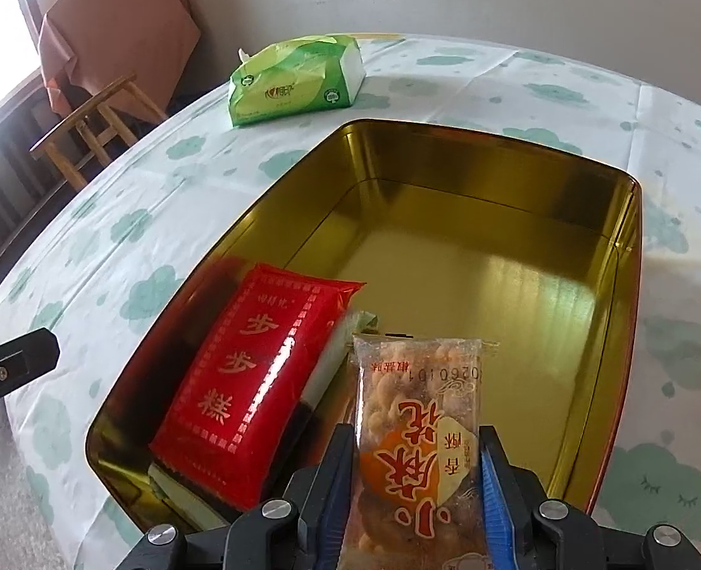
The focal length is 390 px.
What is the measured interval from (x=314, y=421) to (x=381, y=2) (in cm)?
143.8

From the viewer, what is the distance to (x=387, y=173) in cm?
25.0

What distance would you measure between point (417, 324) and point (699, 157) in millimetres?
315

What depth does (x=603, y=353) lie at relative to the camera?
0.149 meters

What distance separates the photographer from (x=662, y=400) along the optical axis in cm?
12.8

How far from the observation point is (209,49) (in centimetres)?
184.6

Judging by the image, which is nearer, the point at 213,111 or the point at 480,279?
the point at 480,279

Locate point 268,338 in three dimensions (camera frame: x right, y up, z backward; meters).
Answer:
(-0.035, -0.022, -0.160)

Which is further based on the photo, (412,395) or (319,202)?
(319,202)

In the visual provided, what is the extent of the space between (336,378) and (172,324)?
0.079m

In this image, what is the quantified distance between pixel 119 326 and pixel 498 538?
0.262 metres

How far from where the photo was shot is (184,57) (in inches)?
68.51

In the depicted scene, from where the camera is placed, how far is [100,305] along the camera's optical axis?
0.262 meters

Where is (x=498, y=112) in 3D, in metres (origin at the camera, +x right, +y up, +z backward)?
(0.125, 0.159, -0.309)

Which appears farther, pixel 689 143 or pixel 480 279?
pixel 689 143

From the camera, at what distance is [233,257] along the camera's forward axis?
18.7 centimetres

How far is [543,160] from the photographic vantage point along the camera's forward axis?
0.182 meters

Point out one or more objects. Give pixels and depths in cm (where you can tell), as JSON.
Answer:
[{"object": "gold tin", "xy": [607, 310]}, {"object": "red packet", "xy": [249, 381], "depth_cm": 14.9}, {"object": "clear snack packet", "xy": [418, 475]}]
